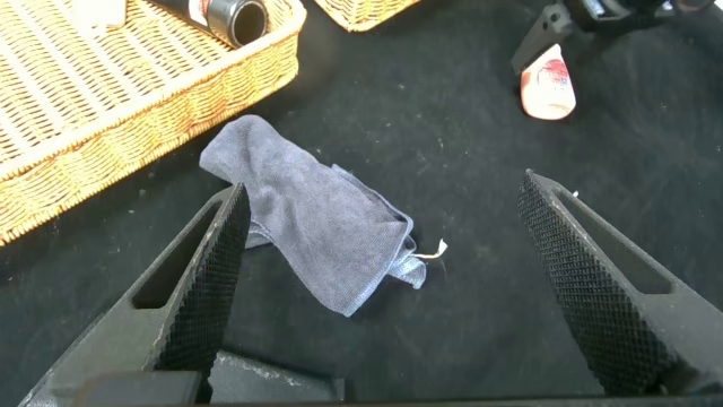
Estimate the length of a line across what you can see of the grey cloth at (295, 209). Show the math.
Actual size ~ 15.9 cm
Edge pixels: (209, 145), (384, 274)
Size in pixels = sqrt((384 - 209)**2 + (274 - 145)**2) = 217 px
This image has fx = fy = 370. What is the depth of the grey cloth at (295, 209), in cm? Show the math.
Distance from the camera = focal length * actual size / size in pixels = 370 * 15.9 / 217 = 27.1 cm
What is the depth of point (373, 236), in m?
0.256
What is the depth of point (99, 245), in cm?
26.8
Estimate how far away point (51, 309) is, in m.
0.246
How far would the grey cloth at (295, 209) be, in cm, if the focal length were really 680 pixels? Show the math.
Distance from the camera = focal length * actual size / size in pixels = 680 * 15.9 / 217 = 49.8 cm
